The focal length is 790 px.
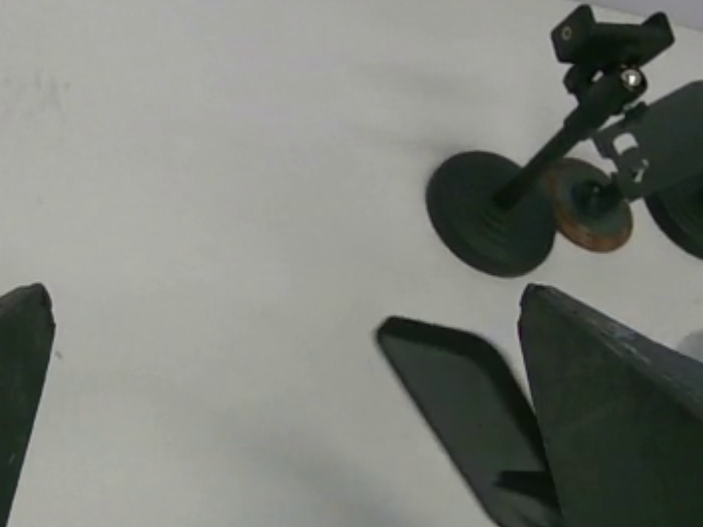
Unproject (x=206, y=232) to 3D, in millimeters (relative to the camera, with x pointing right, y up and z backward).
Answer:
(-100, 22, -534)

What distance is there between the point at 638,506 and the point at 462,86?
2.069ft

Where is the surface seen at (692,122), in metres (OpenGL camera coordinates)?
(0.257, 0.107, -0.605)

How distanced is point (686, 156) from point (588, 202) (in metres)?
0.09

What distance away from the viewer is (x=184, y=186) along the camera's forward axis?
0.54m

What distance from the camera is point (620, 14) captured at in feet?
2.83

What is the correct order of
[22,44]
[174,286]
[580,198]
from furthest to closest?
[580,198] > [22,44] > [174,286]

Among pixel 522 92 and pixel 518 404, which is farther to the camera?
pixel 522 92

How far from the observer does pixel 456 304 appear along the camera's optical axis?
0.59 metres

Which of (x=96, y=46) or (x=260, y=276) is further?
(x=96, y=46)

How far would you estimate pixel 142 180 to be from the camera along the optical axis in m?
0.53

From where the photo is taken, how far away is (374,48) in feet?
2.25

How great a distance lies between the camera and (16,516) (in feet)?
1.34

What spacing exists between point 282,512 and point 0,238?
0.24m

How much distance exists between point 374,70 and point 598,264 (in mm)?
247

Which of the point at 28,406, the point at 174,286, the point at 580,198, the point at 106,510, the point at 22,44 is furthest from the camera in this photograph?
the point at 580,198

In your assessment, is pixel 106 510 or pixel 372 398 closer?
pixel 106 510

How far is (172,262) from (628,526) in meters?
0.44

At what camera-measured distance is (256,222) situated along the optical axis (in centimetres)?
55.3

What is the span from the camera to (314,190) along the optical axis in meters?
0.59

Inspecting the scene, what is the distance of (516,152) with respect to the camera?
68.8cm

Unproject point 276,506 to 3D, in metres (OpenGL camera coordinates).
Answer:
(-0.045, -0.141, -0.467)

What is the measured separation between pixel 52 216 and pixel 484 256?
314mm
